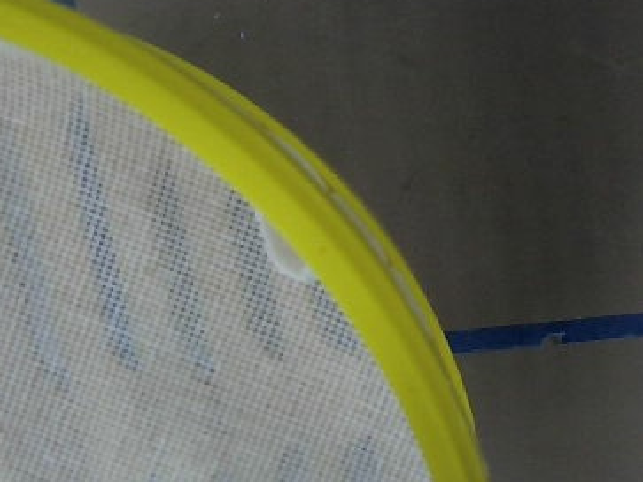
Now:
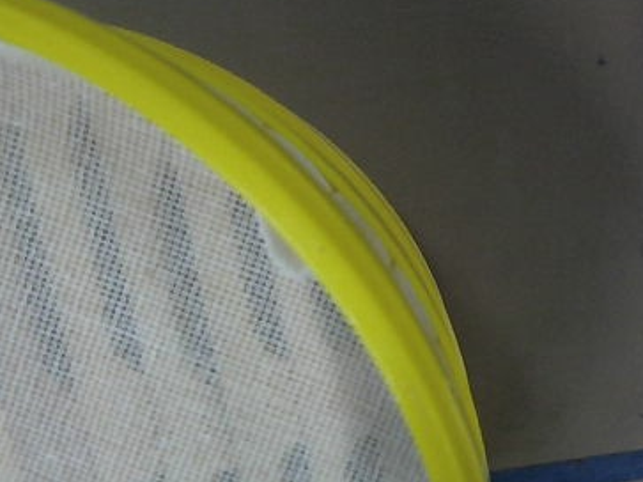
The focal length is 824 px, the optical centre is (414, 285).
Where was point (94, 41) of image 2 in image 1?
moved
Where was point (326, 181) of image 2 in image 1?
moved
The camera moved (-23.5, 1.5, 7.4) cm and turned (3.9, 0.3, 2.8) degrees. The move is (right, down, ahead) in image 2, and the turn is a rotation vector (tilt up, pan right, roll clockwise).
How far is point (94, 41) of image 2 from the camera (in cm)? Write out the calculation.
Match in image 1: it moved, so can't triangulate
Depth by eye ≈ 12.7 cm
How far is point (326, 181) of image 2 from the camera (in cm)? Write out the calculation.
Match in image 1: it moved, so can't triangulate
Depth by eye ≈ 13.5 cm
